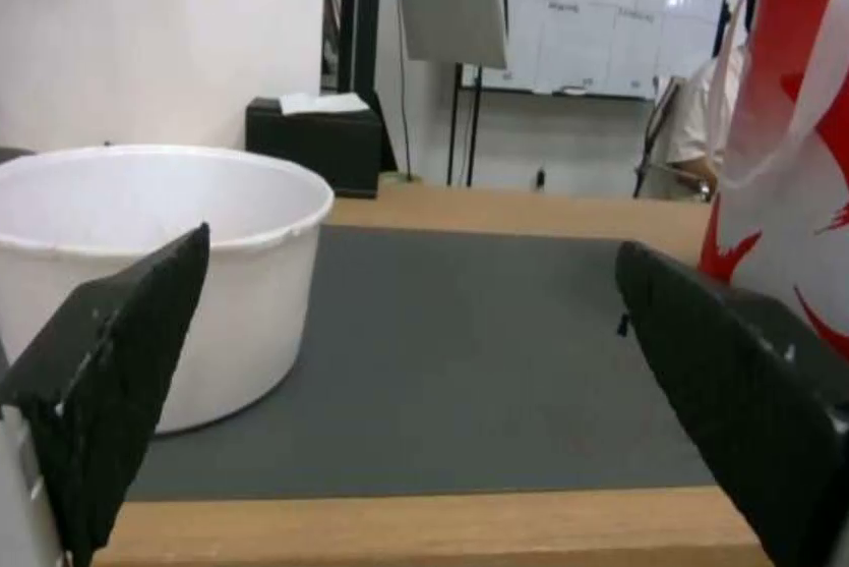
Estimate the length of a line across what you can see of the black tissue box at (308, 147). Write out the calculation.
Physical size ≈ 19.7 cm
Opposite edges: (246, 140), (380, 156)
Size in the image = √((380 - 246)² + (156 - 140)²) = 135 px
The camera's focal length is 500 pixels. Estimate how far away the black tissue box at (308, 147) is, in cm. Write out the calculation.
Distance from the camera = focal length × physical size / size in the image = 500 × 19.7 / 135 = 73.0 cm
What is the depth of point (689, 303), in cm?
9.4
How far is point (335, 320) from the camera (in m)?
0.424
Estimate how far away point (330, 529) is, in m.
0.251
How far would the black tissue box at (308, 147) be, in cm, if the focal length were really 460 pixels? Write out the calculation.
Distance from the camera = focal length × physical size / size in the image = 460 × 19.7 / 135 = 67.1 cm
